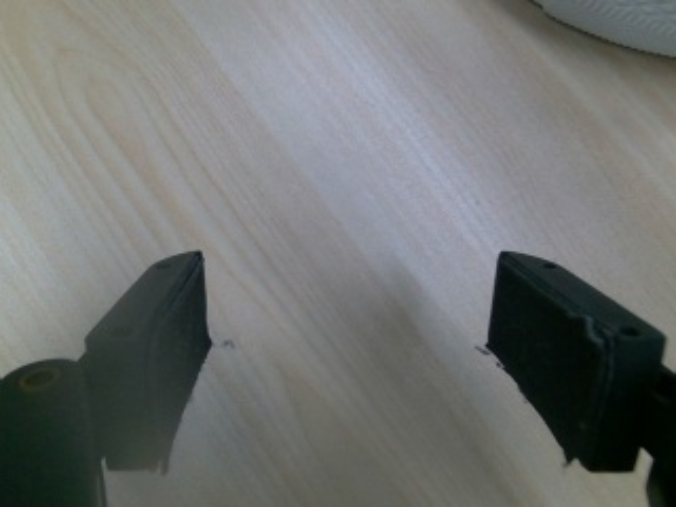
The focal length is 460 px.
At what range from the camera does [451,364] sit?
137 millimetres

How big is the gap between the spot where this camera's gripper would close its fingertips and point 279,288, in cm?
2.9

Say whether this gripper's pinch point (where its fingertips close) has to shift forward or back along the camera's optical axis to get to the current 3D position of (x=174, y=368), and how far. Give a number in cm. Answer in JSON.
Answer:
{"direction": "back", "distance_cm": 3.5}

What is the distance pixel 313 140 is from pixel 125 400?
0.09 metres

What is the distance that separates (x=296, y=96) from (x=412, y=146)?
0.125 ft

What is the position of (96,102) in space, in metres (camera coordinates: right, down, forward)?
(-0.073, -0.046, 0.134)

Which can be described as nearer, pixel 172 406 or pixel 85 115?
pixel 172 406

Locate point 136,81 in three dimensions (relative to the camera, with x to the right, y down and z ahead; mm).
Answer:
(-61, -52, 135)

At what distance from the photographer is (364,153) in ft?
0.46

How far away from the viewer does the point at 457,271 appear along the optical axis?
0.455 ft

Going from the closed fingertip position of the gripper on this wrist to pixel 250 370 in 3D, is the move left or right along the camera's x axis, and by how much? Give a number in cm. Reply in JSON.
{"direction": "left", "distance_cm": 2.7}

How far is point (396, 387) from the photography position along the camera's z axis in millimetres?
136

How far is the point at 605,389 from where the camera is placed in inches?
2.76

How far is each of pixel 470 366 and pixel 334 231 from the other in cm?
5.6

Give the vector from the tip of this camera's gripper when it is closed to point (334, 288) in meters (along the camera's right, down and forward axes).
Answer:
(-0.002, 0.004, 0.023)

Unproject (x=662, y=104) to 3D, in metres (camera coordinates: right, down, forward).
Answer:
(0.098, -0.045, 0.146)

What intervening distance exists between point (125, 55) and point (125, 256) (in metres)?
0.06

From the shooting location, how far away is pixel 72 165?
0.435ft

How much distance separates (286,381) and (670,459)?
0.09 metres

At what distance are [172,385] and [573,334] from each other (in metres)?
0.07

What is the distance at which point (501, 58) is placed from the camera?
14.3cm

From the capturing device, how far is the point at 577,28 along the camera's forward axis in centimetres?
14.5

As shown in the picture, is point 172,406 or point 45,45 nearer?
point 172,406

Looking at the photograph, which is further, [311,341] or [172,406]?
[311,341]

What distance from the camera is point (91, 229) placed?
0.434ft
